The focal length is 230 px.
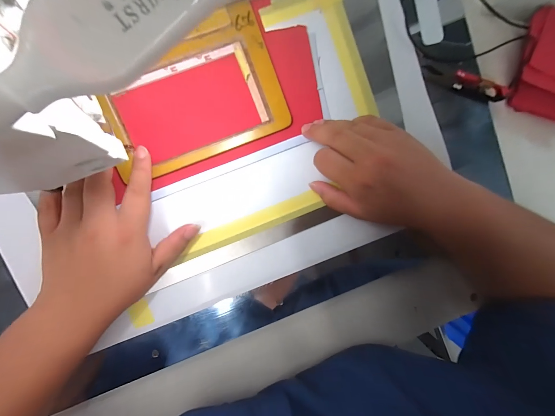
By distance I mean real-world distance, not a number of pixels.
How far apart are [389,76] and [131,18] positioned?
0.939 ft

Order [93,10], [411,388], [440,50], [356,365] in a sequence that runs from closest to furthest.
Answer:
[93,10]
[411,388]
[356,365]
[440,50]

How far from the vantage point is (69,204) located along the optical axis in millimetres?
217

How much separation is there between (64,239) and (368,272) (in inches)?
16.61

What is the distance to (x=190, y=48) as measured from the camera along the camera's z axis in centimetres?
25.0

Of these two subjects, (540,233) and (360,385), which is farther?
(540,233)

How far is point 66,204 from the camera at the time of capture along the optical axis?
21.7 centimetres

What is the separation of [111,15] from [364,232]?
283 millimetres

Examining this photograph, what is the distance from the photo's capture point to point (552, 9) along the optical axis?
0.885ft

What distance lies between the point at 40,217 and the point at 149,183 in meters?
0.10

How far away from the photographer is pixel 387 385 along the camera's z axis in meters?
0.22

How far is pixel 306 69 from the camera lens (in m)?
0.26

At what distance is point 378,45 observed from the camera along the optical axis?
0.906 feet

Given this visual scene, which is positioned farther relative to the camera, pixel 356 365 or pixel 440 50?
pixel 440 50

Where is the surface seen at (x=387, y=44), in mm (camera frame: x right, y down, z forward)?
(128, -190, 272)

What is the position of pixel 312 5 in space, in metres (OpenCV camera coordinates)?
(0.039, -0.224, 0.260)

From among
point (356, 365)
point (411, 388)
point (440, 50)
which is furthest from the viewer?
point (440, 50)

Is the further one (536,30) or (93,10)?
(536,30)

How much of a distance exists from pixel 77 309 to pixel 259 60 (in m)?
0.30

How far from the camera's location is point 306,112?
26.9 centimetres

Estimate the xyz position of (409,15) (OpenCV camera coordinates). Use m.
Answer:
(0.156, -0.228, 0.277)

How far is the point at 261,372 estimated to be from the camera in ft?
0.99

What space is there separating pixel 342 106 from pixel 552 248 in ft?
0.93
